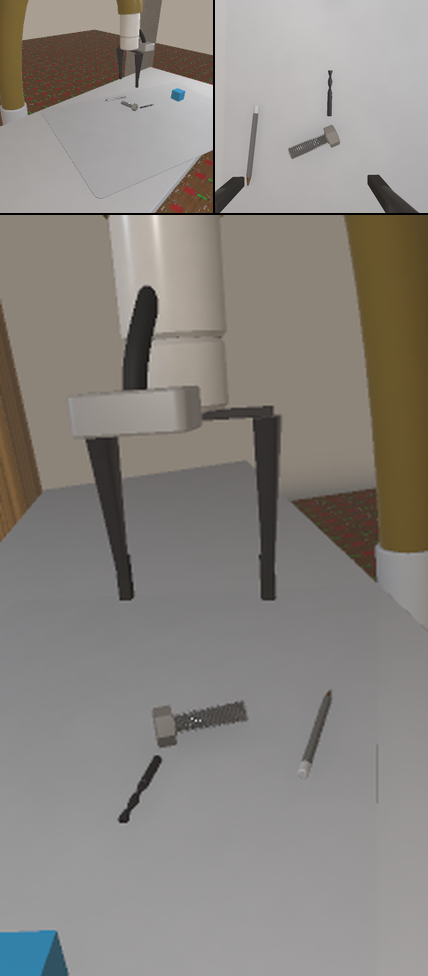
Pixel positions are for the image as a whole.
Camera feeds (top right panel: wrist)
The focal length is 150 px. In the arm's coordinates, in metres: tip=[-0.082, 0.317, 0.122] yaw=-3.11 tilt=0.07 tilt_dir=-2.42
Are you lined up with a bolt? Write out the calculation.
Bolt: at (312, 144)
Spot straight below the gripper: (308, 150)
Offset right in the image ≈ 0.005 m
Offset up in the image ≈ 0.010 m
Image right, in the arm's axes = (cos(yaw), sin(yaw)) = (cos(-3.11), sin(-3.11)) = (-1.000, -0.032)
Image up, in the arm's axes = (-sin(yaw), cos(yaw)) = (0.032, -1.000)
Move = offset right · image right + offset up · image up = 0.005 · (-1.000, -0.032) + 0.010 · (0.032, -1.000) = (-0.005, -0.010) m
Goal = tip + move = (-0.082, 0.317) + (-0.005, -0.010) = (-0.087, 0.307) m
Distance to move = √((-0.005)² + (-0.010)²) = 0.011 m
Lined up (within 0.02 m)? 0.011 < 0.02, so yes
